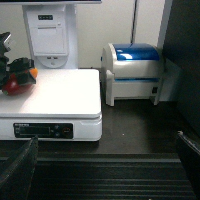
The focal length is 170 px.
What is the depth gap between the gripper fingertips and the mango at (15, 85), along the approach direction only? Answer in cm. 26.7 centimetres
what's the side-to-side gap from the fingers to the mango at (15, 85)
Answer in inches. 7.0 inches left
